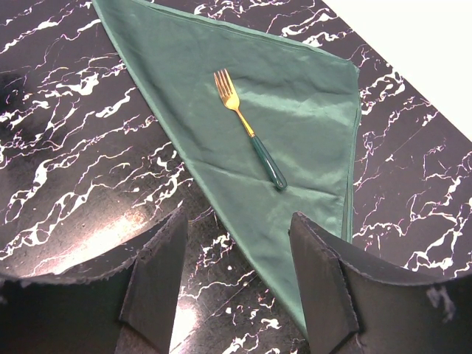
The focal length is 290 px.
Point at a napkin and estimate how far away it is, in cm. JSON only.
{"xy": [297, 90], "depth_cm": 43.9}
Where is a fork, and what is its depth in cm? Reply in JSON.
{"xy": [226, 91], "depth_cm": 42.5}
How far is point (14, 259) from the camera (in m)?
0.334
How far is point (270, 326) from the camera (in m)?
0.342
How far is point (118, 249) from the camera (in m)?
0.094
